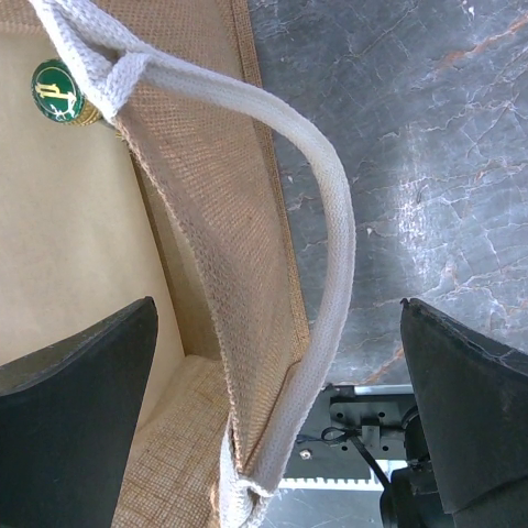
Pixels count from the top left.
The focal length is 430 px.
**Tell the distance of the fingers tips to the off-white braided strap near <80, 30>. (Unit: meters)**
0.100 m

